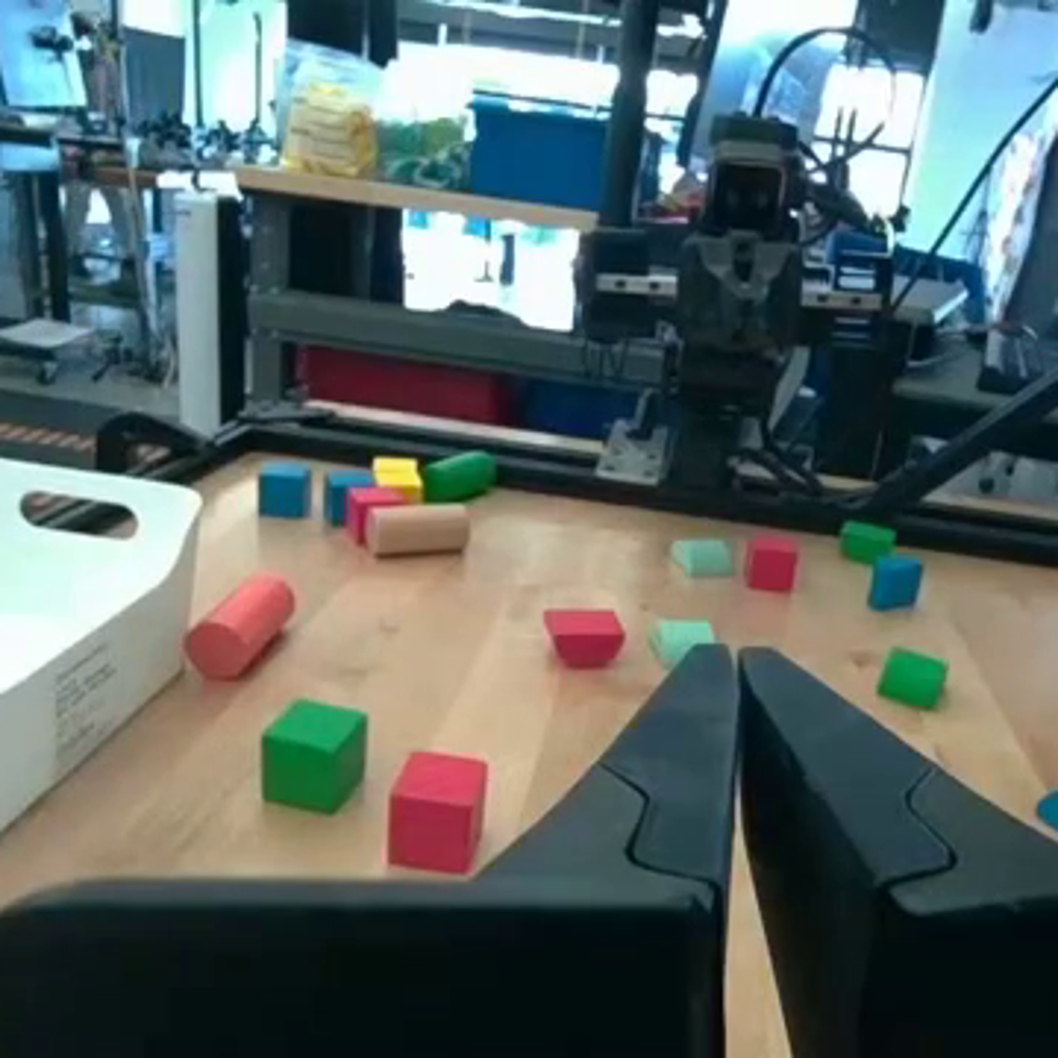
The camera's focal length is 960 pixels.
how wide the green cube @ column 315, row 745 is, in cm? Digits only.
3.7
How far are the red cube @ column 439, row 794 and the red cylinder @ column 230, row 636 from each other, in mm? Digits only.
159
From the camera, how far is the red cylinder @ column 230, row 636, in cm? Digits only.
43.6
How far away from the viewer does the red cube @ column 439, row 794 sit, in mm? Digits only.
338
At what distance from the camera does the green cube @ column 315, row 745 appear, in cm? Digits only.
35.9
